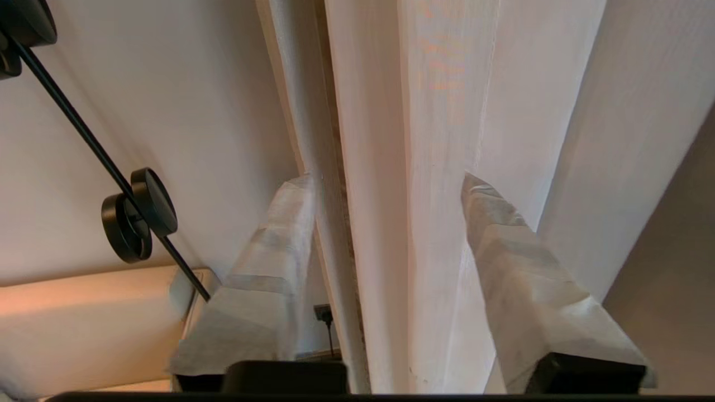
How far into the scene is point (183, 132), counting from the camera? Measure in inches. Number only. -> 27
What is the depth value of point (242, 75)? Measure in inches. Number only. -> 25
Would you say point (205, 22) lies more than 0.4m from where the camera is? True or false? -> True
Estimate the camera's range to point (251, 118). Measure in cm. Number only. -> 69
